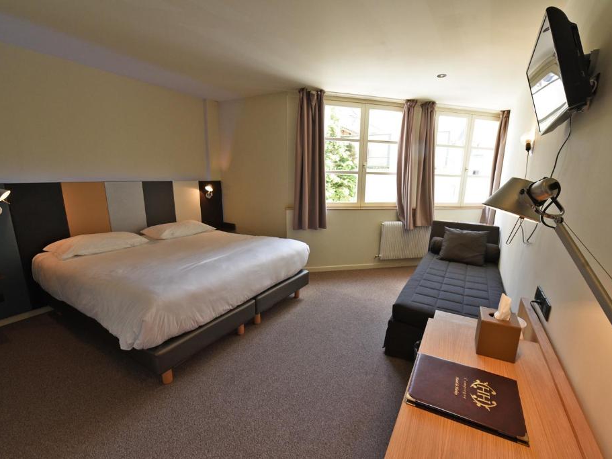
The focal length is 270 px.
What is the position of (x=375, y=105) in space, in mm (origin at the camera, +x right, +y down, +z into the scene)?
(1016, -1795, 3901)

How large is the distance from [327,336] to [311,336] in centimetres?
15

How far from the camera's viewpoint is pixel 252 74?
10.1 feet

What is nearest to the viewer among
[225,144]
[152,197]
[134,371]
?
[134,371]

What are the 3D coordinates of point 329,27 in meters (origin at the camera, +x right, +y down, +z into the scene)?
(0.19, -1.54, 2.07)

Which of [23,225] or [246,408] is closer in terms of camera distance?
[246,408]

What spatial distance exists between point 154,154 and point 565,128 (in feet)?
13.4

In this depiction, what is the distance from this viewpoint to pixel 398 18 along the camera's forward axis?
1.90 meters

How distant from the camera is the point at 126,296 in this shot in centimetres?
191

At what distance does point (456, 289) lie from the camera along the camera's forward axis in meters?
2.32

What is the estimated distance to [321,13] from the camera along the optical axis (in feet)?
6.22

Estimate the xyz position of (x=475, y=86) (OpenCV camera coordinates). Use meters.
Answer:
(2.01, -1.69, 3.12)

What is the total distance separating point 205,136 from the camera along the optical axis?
14.0 feet

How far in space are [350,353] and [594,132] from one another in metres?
2.04

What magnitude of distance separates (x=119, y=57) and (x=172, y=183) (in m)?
1.51

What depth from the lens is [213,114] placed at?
4.27 metres

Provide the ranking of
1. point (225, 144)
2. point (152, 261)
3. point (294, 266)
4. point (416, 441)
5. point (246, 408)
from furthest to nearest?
point (225, 144) > point (294, 266) > point (152, 261) > point (246, 408) > point (416, 441)

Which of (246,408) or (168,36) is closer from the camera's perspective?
(246,408)

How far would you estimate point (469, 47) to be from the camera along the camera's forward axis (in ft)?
7.30

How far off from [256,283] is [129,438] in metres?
1.28

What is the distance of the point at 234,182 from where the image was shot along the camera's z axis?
4.37 m

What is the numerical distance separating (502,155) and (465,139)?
1.94 feet

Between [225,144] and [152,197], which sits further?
[225,144]
